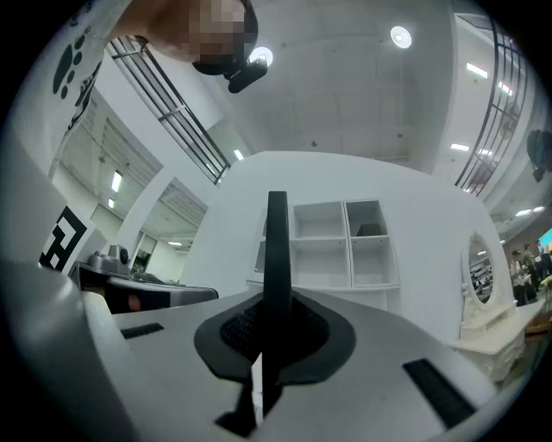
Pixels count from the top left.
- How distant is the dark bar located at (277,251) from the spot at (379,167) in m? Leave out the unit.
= 1.93
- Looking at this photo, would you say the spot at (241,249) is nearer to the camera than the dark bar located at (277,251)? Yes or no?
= no
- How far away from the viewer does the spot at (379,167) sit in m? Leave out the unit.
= 1.36
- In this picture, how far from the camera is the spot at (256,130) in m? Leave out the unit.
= 3.37
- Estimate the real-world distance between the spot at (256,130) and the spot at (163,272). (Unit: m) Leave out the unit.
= 5.94
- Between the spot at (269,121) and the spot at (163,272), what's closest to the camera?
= spot at (269,121)
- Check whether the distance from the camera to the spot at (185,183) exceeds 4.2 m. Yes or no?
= no
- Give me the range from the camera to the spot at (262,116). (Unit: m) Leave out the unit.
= 2.99
